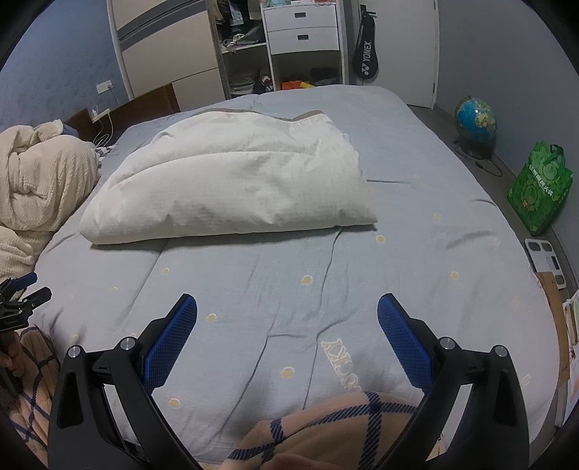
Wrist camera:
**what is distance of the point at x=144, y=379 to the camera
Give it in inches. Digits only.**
2.0

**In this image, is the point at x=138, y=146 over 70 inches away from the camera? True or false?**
false

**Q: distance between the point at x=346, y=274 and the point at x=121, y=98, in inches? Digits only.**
86.2

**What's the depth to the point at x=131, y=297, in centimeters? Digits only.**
26.8

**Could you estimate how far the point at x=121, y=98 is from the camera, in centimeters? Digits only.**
122.3

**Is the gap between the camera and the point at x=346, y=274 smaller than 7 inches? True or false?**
false

